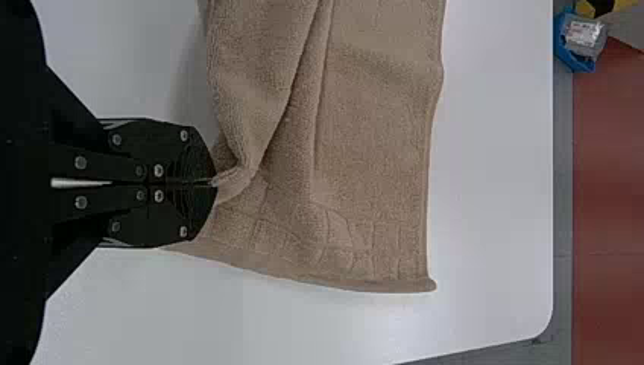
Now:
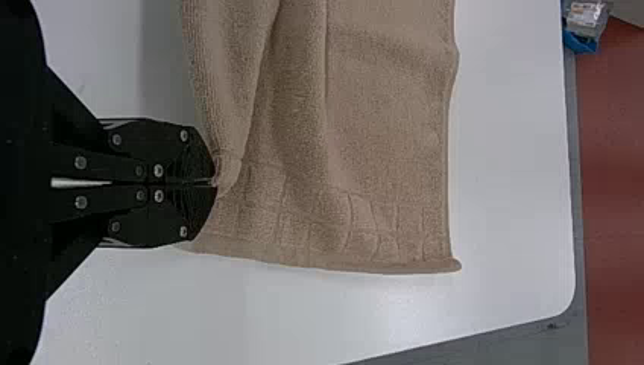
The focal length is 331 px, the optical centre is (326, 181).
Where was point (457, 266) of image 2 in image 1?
[433, 286]
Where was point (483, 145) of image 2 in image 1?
[468, 165]
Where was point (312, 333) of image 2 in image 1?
[283, 347]
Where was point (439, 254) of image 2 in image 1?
[415, 273]
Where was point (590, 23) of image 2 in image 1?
[588, 43]
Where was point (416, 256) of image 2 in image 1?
[391, 274]
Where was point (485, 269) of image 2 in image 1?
[463, 289]
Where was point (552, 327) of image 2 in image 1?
[535, 343]
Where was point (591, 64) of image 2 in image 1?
[588, 83]
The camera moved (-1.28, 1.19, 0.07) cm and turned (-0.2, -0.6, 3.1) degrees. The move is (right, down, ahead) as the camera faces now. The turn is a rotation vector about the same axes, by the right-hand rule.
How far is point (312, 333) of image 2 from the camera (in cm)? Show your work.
In image 1: (283, 347)
Lens distortion: small
With the camera's turn undone = (283, 347) rotated by (0.2, 0.6, -3.1) degrees = (296, 347)
Shift in x = 296 - 312 = -16 px
Pixels from centre = 296 - 326 = -30 px
Depth = (focal length * move right - pixels from centre * move ahead) / shift = (331 * (-1.28) - (-30) * 0.07) / (-16) = (-423.68 - (-2.1)) / (-16) = -421.58 / (-16) = 26.3 cm
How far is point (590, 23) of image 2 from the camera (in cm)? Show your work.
In image 1: (588, 43)
Lens distortion: small
With the camera's turn undone = (588, 43) rotated by (0.2, 0.6, -3.1) degrees = (586, 26)
Shift in x = 586 - 590 = -4 px, too small to triangulate
Depth by eye: about 165.3 cm
